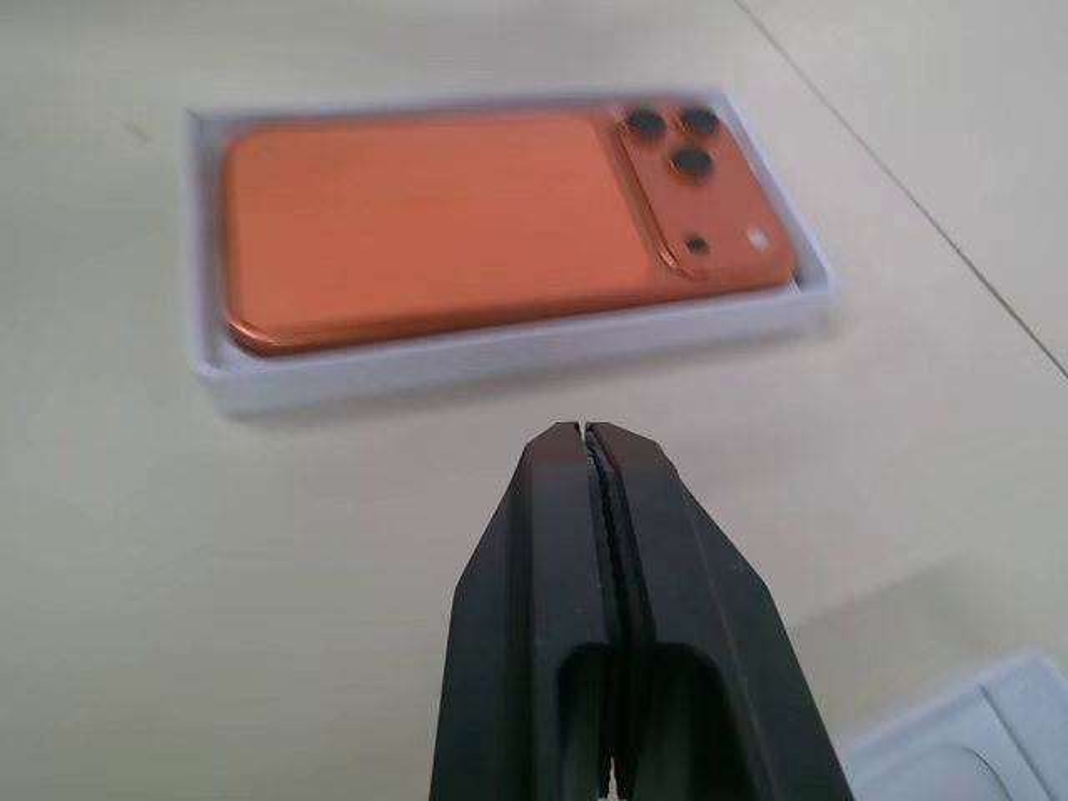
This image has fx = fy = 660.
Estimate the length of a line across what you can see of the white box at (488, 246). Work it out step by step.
True size ≈ 18.9 cm
Endpoints: (184, 264), (809, 229)
Apparent size = sqrt((809 - 184)^2 + (264 - 229)^2) = 626 px
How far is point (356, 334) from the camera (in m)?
0.166
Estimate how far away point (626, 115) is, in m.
0.219
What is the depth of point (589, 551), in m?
0.066
